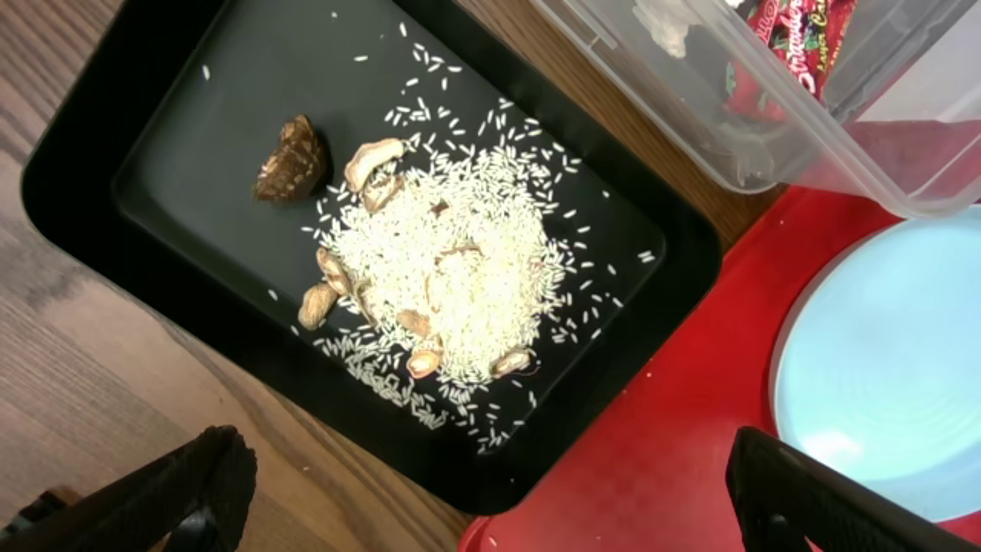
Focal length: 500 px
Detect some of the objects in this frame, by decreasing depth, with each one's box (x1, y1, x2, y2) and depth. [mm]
- red tray: [460, 189, 897, 552], 295 mm
- light blue plate: [771, 207, 981, 521], 285 mm
- brown nut shell: [492, 350, 532, 379], 273 mm
- brown nut shell: [408, 350, 441, 379], 270 mm
- brown nut shell: [397, 310, 431, 337], 261 mm
- brown nut shell: [353, 281, 379, 327], 259 mm
- brown nut shell: [316, 247, 353, 296], 257 mm
- brown nut shell: [297, 284, 337, 331], 257 mm
- white rice pile: [322, 147, 566, 386], 253 mm
- brown nut shell: [362, 175, 405, 215], 250 mm
- black baking tray: [23, 0, 720, 514], 247 mm
- clear plastic container: [535, 0, 981, 218], 207 mm

